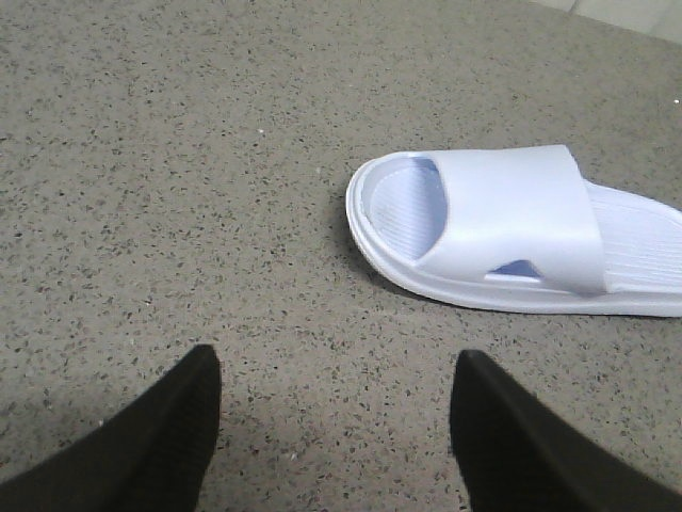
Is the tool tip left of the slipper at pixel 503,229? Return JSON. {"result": true}
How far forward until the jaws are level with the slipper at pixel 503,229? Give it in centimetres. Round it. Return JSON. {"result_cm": 15}
